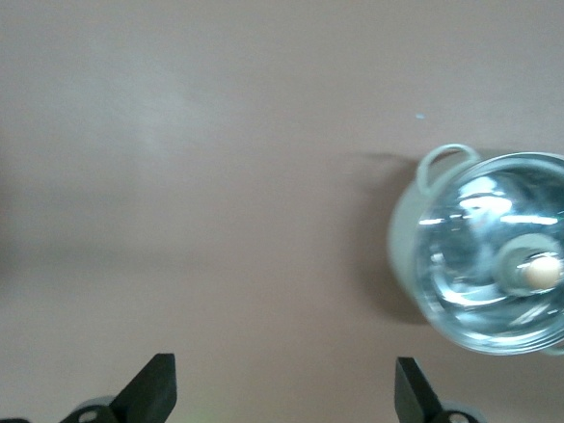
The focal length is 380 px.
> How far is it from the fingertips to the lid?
35.9 cm
